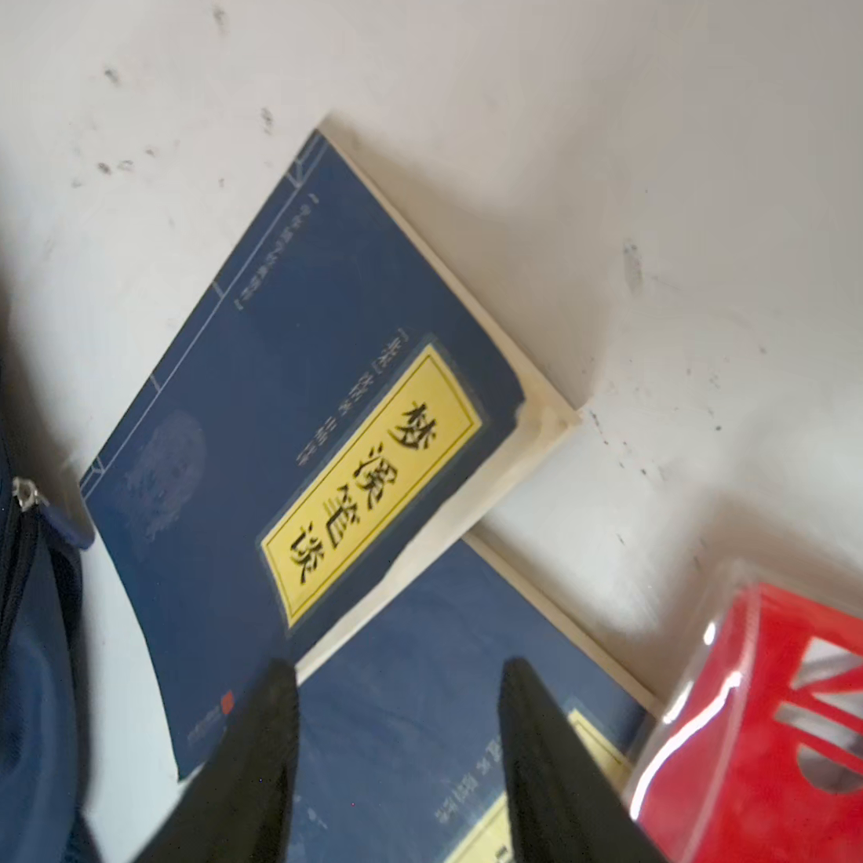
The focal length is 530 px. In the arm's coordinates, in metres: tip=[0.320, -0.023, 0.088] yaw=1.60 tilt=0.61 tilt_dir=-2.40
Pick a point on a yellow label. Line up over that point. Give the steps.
Yellow label: at (420, 424)
Spot straight below the gripper: (494, 561)
Error right in the image ≈ -0.022 m
Error up in the image ≈ 0.040 m
Image right, in the arm's axes = (cos(yaw), sin(yaw)) = (cos(1.60), sin(1.60)) = (-0.029, 1.000)
Image up, in the arm's axes = (-sin(yaw), cos(yaw)) = (-1.000, -0.029)
Move = error right × image right + error up × image up = -0.022 × (-0.029, 1.000) + 0.040 × (-1.000, -0.029) = (-0.039, -0.023) m
Target = tip + move = (0.320, -0.023) + (-0.039, -0.023) = (0.281, -0.046) m
Length of the move = √((-0.039)² + (-0.023)²) = 0.045 m
Lined up before the move (within 0.02 m)? 0.045 ≥ 0.02, so no
